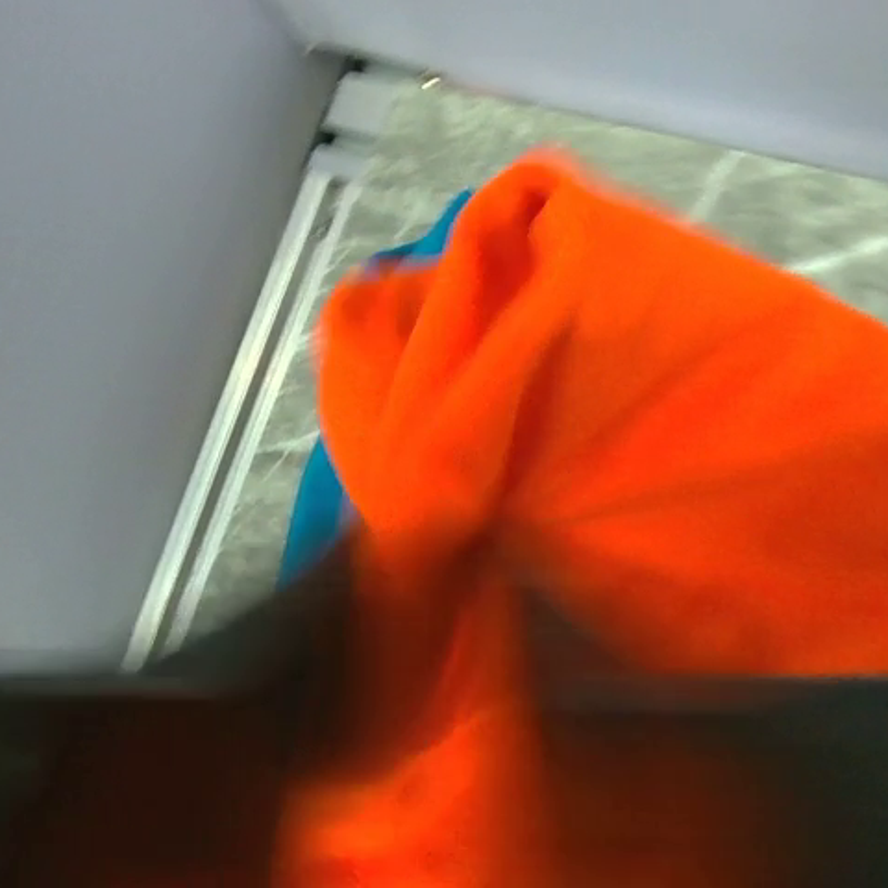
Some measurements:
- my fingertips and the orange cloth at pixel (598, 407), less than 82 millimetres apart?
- yes
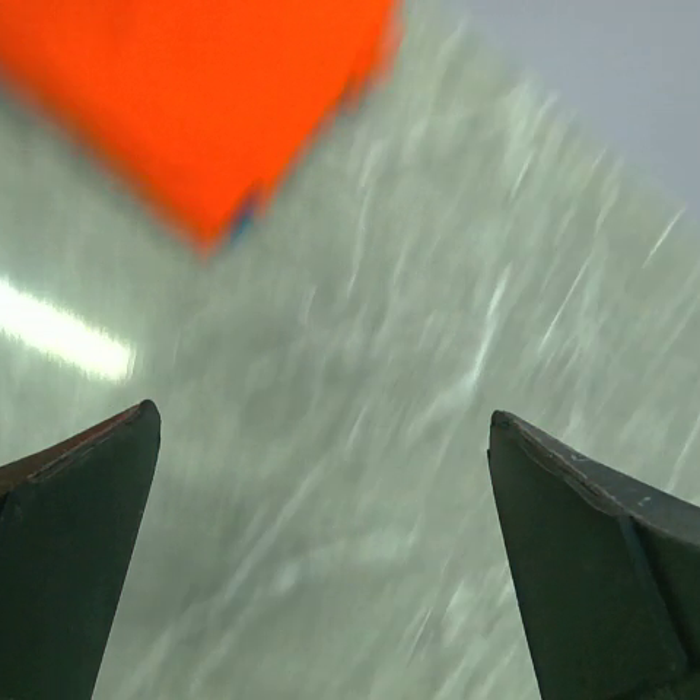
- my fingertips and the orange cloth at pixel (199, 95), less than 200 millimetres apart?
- no
